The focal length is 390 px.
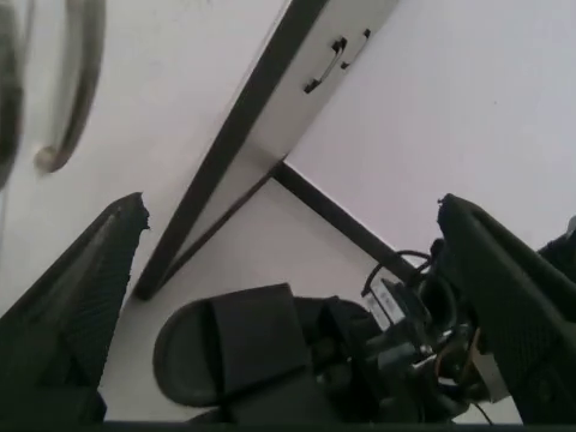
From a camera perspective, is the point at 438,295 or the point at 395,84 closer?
the point at 438,295

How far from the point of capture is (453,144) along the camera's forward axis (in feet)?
3.607

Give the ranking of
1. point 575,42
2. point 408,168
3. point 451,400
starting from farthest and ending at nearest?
point 408,168 → point 575,42 → point 451,400

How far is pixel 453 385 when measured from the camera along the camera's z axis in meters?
0.302

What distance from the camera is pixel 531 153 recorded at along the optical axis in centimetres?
105.1

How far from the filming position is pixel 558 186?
1065mm

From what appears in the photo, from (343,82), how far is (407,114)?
19.8 cm

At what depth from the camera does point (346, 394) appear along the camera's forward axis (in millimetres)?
320

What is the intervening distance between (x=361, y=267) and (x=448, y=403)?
0.976 m

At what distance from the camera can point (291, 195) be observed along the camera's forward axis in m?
1.295

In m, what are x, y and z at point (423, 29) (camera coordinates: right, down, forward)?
(0.339, -0.471, 1.005)

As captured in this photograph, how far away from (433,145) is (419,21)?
1.067 feet

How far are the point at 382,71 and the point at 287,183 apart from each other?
443 mm

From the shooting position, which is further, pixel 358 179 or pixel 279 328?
pixel 358 179

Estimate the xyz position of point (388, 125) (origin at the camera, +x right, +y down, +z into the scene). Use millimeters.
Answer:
(281, -257, 1129)

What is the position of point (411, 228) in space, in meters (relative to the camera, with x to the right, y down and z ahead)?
(0.380, 0.040, 1.239)

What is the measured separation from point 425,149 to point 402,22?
340mm

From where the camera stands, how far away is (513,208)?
1.121 metres

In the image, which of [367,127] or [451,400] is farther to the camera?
[367,127]

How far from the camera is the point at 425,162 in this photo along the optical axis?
1.142m

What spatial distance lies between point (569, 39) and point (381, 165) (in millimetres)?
516

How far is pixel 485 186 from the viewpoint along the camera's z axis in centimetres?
111.9

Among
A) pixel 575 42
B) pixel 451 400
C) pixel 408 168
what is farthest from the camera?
pixel 408 168
